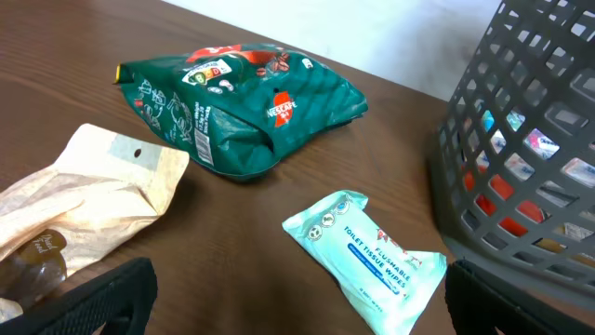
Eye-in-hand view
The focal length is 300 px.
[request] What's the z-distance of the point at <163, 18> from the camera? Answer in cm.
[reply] 53.6cm or so.
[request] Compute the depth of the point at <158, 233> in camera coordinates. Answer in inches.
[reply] It's about 9.6in away.
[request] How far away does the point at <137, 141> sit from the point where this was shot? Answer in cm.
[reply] Somewhere near 25.0cm.
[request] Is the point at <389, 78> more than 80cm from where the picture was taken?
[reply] No.
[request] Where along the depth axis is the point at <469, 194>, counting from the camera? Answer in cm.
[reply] Depth: 27.4cm.
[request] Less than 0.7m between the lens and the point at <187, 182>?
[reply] Yes.
